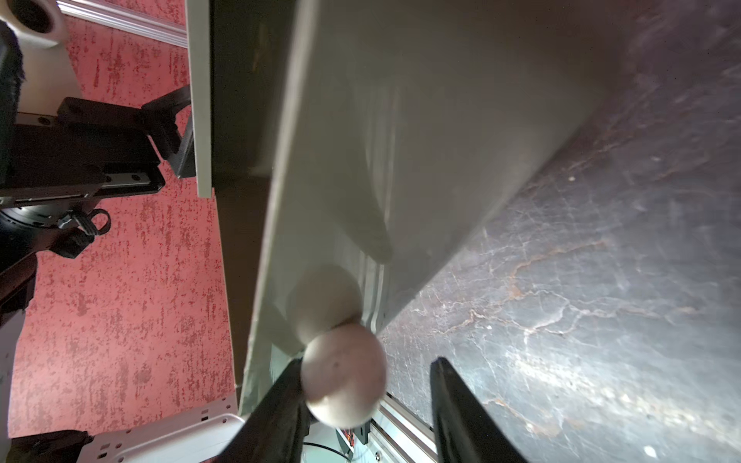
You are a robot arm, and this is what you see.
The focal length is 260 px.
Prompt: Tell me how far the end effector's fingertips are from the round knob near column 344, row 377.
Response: 1.9 centimetres.

